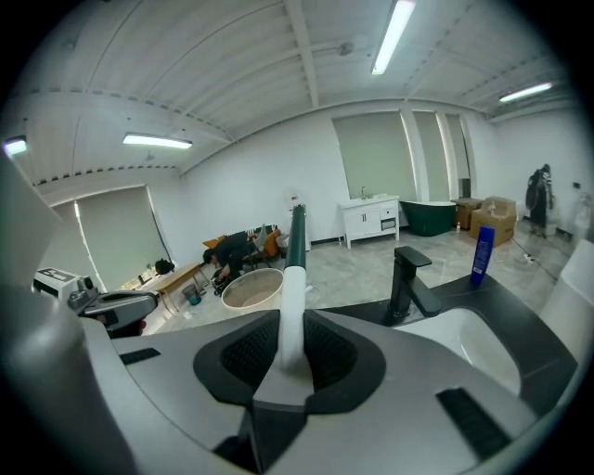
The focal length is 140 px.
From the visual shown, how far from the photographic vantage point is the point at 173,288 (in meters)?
1.656

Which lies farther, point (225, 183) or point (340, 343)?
point (225, 183)

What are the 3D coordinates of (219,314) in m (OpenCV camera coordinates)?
(-0.951, 0.939, 1.513)

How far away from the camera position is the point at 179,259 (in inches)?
110.47

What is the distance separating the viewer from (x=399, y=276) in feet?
0.858

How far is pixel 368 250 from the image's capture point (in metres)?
2.130

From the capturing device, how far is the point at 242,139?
7.996 feet

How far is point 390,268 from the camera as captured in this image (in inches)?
60.82

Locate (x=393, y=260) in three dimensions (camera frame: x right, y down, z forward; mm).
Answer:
(1333, 273, 1676)

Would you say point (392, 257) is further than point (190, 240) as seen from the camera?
No

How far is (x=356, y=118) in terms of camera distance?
1989 millimetres

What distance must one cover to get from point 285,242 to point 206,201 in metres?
2.291

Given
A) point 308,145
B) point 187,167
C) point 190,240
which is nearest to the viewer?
point 308,145

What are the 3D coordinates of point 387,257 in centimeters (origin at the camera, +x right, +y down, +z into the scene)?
(131.0, 24.5, 177.5)

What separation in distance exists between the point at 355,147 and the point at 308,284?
251.3 cm

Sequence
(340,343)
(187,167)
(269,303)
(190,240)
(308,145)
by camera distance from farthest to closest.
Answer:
(190,240), (187,167), (308,145), (269,303), (340,343)

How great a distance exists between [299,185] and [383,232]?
175.5 centimetres

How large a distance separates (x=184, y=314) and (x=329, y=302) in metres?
2.048

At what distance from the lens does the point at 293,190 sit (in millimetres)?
2443

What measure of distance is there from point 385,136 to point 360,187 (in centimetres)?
113.3

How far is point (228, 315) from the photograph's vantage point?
1.470 m

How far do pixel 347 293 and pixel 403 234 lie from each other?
180.7 cm

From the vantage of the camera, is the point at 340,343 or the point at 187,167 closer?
the point at 340,343
